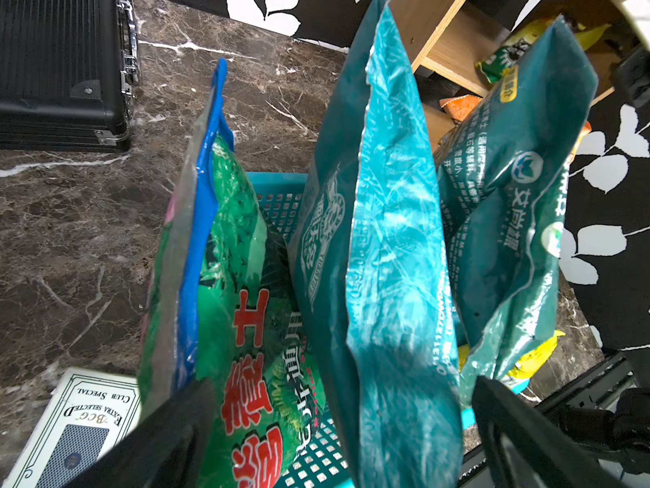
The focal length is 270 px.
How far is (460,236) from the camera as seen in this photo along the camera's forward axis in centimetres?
17.9

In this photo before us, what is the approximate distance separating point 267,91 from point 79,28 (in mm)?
227

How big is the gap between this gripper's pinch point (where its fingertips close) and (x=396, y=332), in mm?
27

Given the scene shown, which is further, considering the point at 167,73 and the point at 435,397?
the point at 167,73

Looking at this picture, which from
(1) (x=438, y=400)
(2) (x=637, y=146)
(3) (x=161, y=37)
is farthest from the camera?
(2) (x=637, y=146)

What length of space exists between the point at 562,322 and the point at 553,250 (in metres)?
0.567

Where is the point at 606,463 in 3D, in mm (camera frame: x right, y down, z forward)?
(452, 328, 416)

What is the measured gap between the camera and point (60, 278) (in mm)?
270

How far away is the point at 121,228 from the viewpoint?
11.89 inches

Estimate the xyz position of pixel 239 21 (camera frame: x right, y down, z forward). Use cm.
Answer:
(-15.8, -39.1, 51.5)

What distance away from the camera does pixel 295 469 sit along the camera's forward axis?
0.223m

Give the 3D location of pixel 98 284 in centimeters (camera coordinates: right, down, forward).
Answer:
(-21.6, 3.6, 27.9)

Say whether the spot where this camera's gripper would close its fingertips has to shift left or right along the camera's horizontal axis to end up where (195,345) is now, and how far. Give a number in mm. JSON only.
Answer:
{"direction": "left", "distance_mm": 52}

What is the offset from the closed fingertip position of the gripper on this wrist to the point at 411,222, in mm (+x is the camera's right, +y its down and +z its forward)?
(29, -56, 14)

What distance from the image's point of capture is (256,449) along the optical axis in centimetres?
12.6

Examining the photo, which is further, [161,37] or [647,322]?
[647,322]

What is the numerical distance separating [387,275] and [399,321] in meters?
0.016

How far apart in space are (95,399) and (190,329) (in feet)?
0.697

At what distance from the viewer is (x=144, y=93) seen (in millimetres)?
368

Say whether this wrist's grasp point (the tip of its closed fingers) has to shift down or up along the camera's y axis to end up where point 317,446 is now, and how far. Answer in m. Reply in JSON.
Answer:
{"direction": "down", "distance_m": 0.119}

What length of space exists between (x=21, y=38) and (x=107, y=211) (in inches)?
6.45

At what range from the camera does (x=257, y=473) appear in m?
0.123

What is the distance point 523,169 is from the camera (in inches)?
6.34

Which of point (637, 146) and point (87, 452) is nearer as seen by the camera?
point (87, 452)

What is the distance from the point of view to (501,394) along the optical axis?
8.3 centimetres

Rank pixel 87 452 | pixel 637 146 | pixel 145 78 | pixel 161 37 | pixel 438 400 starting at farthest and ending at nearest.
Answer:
1. pixel 637 146
2. pixel 161 37
3. pixel 145 78
4. pixel 87 452
5. pixel 438 400

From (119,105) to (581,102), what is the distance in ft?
1.272
